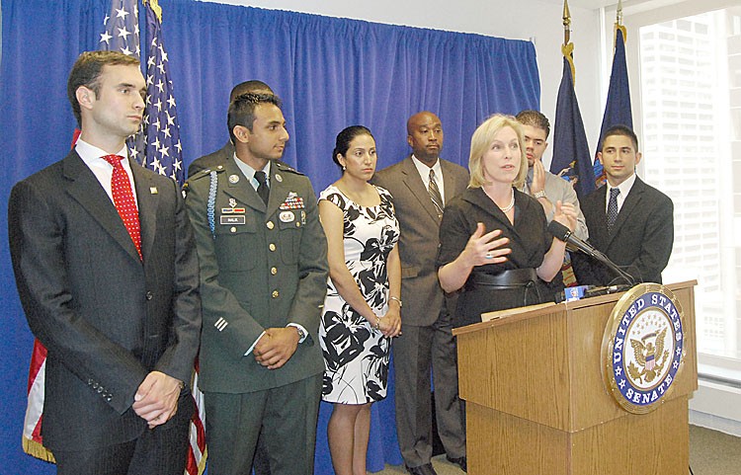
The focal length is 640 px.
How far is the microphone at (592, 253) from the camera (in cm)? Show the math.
Opposite edges: (548, 223), (632, 286)
Physical size across the line of sight ≈ 34.8 cm
Size in the image = √((632 - 548)² + (286 - 223)²) = 105 px
Distance from the camera = focal length · physical size / size in the image = 640 · 34.8 / 105 = 212.1 cm
